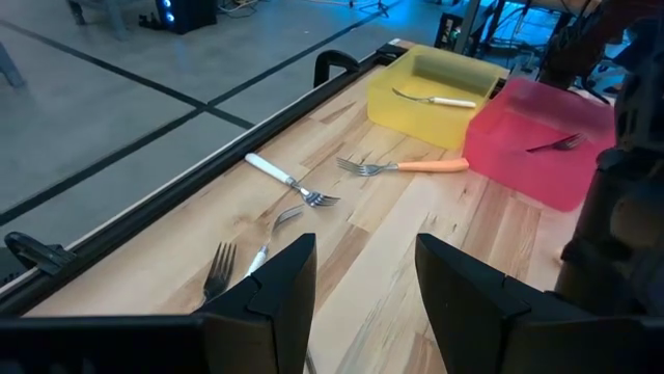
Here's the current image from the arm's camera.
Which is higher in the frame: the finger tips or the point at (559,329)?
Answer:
The finger tips are higher in the frame.
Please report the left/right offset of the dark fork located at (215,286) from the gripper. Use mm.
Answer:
Approximately 135 mm to the left.
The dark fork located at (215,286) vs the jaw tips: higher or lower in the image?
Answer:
The dark fork located at (215,286) is lower in the image.
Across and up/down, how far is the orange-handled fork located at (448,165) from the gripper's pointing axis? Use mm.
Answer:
It's 157 mm to the right and 81 mm down in the gripper's frame.
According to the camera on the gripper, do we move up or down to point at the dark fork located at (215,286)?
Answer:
Nudge it down.
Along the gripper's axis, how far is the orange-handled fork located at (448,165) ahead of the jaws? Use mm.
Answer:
Looks like 386 mm.
